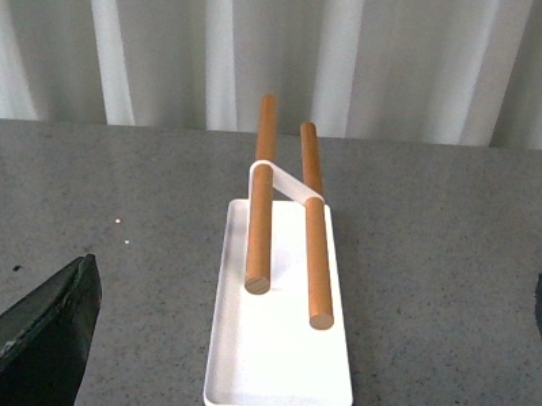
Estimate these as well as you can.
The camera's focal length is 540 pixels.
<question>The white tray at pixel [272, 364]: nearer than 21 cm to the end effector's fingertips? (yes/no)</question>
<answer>No.</answer>
